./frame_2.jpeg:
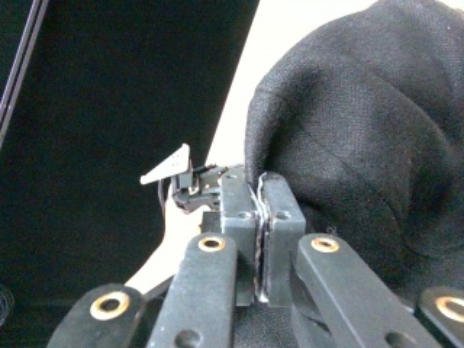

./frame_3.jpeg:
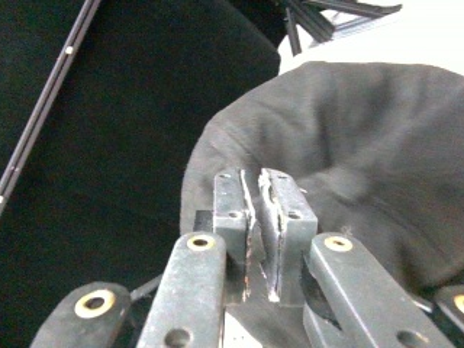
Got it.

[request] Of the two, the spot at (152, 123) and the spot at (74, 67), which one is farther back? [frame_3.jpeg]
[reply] spot at (152, 123)
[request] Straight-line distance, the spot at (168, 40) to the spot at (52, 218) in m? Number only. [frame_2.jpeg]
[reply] 0.84
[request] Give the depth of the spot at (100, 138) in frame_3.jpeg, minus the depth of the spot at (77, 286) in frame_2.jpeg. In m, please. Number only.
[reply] -0.21
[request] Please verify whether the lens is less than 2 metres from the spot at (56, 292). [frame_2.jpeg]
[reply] yes
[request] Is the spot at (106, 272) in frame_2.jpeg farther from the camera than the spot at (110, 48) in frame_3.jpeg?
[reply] yes
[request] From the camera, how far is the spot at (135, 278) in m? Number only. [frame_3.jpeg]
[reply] 1.29
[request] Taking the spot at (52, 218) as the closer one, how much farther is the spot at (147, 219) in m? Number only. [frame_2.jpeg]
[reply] 0.22
